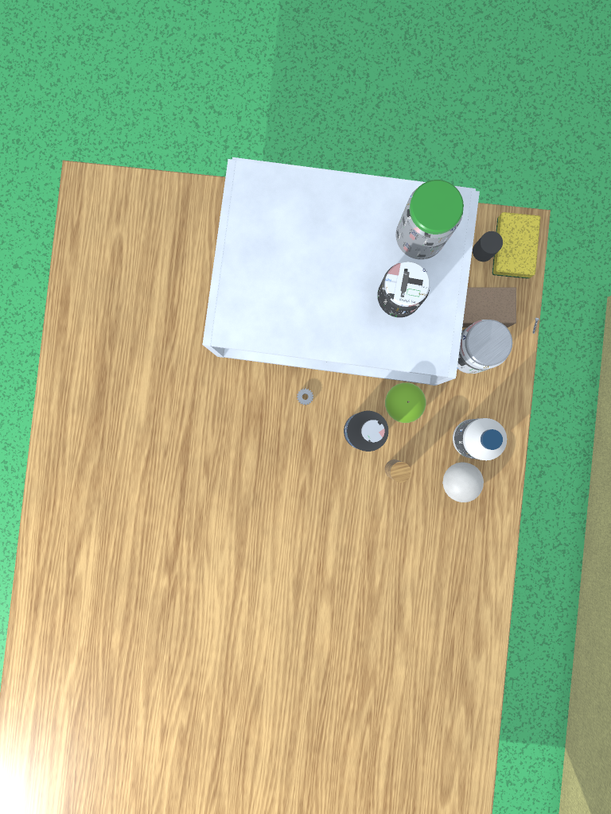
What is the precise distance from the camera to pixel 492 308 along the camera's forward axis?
1.189 meters

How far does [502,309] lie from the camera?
1189 mm

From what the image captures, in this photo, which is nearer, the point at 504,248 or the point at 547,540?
the point at 504,248

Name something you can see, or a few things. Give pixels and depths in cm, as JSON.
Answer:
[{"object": "sponge", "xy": [517, 245], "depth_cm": 121.2}]

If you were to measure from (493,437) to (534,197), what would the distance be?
1.049 meters

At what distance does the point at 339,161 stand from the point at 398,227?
38.28 inches

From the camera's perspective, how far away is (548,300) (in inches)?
74.93

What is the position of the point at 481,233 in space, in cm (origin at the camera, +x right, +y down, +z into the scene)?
(29.3, -28.9, 124.4)

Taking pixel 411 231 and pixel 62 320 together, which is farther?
pixel 62 320

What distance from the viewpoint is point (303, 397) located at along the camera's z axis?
4.058 ft

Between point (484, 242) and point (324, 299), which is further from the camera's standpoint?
point (484, 242)

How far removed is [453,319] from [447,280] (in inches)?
2.22

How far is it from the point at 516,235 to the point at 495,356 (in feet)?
0.778

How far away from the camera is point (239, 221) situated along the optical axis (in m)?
1.072

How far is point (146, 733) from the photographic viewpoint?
122.1 cm

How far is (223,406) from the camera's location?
1237 millimetres

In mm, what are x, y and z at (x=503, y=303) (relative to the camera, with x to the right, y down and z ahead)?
(315, -165, 1189)

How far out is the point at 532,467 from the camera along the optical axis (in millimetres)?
1890
